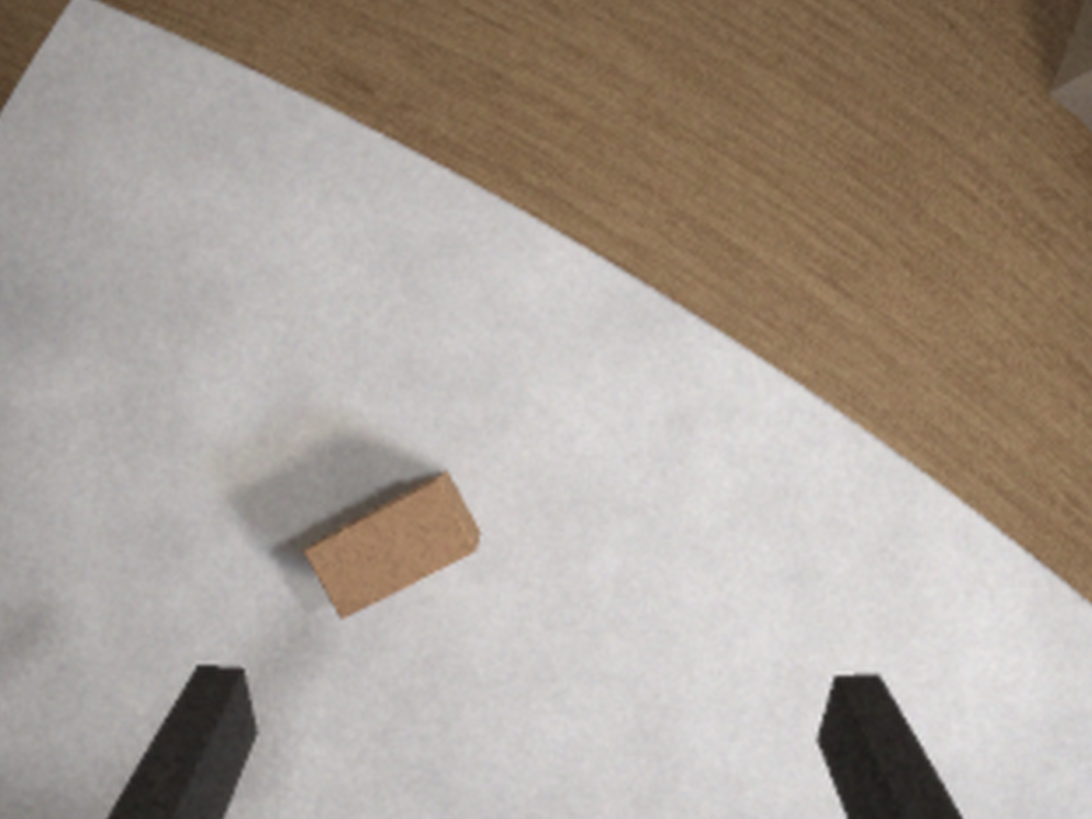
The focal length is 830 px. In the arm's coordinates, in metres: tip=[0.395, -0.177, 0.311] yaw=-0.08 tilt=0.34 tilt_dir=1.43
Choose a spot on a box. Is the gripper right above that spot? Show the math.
Box: at (393, 544)
Spot straight below the gripper: (519, 512)
Offset right in the picture ≈ -0.051 m
Offset up in the picture ≈ -0.007 m
Picture right, in the arm's axes = (cos(yaw), sin(yaw)) = (cos(-0.08), sin(-0.08)) = (0.997, -0.080)
Picture up, in the arm's axes = (-sin(yaw), cos(yaw)) = (0.080, 0.997)
Move = offset right * picture right + offset up * picture up = -0.051 * (0.997, -0.080) + (-0.007) * (0.080, 0.997) = (-0.051, -0.003) m
New position = tip + move = (0.395, -0.177) + (-0.051, -0.003) = (0.344, -0.180) m
Length of the move = sqrt((-0.051)^2 + (-0.003)^2) = 0.051 m
Lined up (within 0.02 m)? 0.051 >= 0.02, so no
